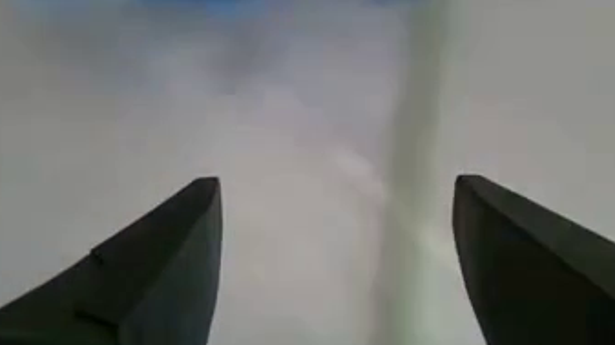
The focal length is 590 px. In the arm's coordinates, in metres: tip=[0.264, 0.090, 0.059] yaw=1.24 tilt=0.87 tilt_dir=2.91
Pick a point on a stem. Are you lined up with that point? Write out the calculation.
Stem: at (413, 229)
Going straight down, the gripper lands at: (356, 283)
Error right in the image ≈ 0.018 m
Error up in the image ≈ 0.017 m
Image right, in the arm's axes = (cos(yaw), sin(yaw)) = (cos(1.24), sin(1.24)) = (0.325, 0.946)
Image up, in the arm's axes = (-sin(yaw), cos(yaw)) = (-0.946, 0.325)
Move = error right * image right + error up * image up = 0.018 * (0.325, 0.946) + 0.017 * (-0.946, 0.325) = (-0.010, 0.023) m
Target = tip + move = (0.264, 0.090) + (-0.010, 0.023) = (0.254, 0.113) m
Distance to move = sqrt((-0.010)^2 + 0.023^2) = 0.025 m
Lined up (within 0.02 m)? 0.025 >= 0.02, so no
